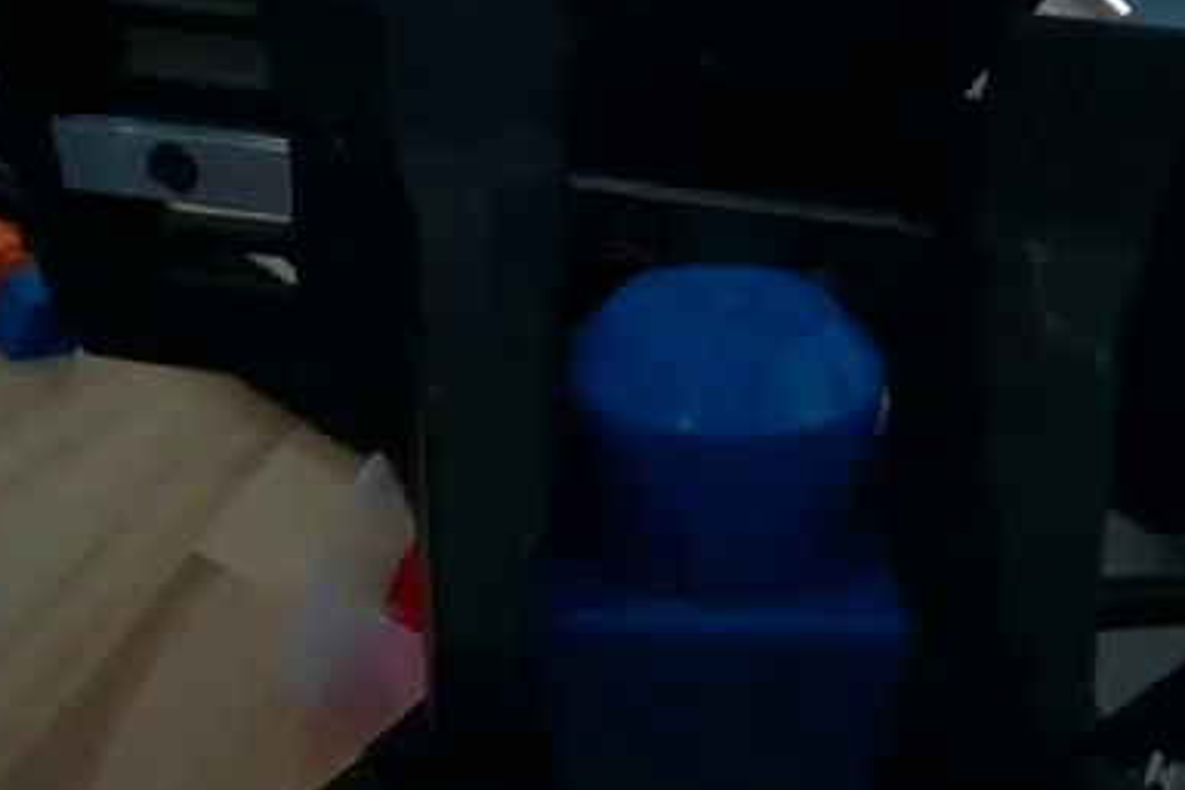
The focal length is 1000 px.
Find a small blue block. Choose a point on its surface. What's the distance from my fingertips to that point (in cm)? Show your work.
Where the fingertips would meet: pixel (701, 681), depth ≈ 11.0 cm
Small blue block: pixel (23, 328), depth ≈ 40.8 cm
Ahead = object depth - fingertip depth = 40.8 - 11.0 = 29.8 cm
Right of the fingertips ≈ -25.1 cm
Down from the fingertips ≈ -9.2 cm
Total distance = √(ahead² + right² + down²) = √(29.8² + (-25.1)² + (-9.2)²) = 40.0 cm
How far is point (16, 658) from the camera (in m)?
0.324
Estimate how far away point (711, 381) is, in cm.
7.5
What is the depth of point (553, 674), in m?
0.081
